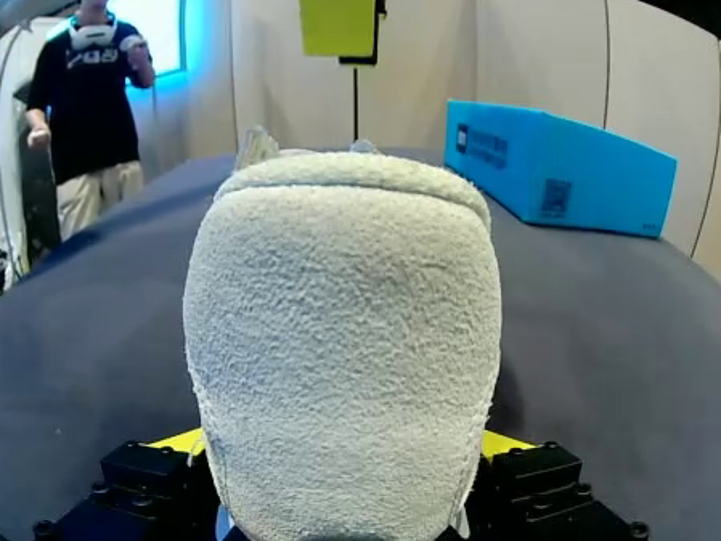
Operator: What's the range from the camera to the spot at pixel (113, 435)? Answer in cm. Number only.
Robot: 12.0
Operator: What's the range from the camera to the spot at pixel (77, 403)? Answer in cm. Number only.
Robot: 13.3
Operator: What's the range from the camera to the spot at pixel (140, 440)? Answer in cm. Number only.
Robot: 12.1
